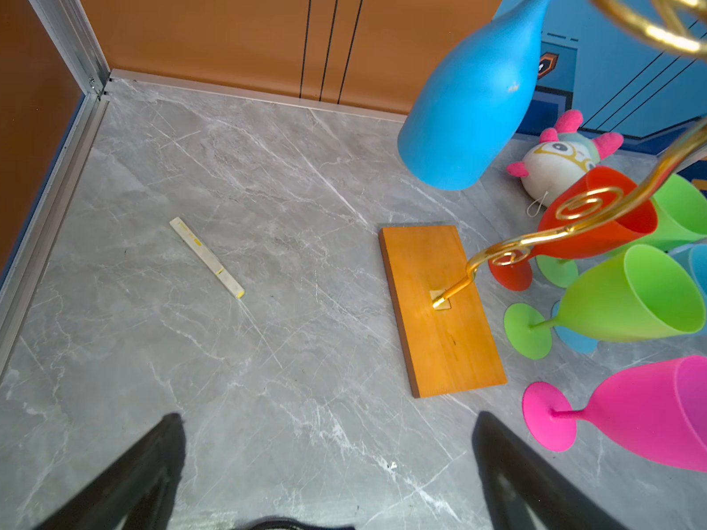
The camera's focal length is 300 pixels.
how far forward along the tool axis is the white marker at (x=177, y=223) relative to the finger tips 11.9 inches or so.
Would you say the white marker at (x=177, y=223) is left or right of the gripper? Confirmed: left.
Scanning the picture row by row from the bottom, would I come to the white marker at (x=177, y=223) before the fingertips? No.
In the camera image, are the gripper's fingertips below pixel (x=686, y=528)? No.
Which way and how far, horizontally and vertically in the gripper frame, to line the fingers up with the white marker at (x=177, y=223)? You'd move 7.6 inches left and 1.8 inches down.
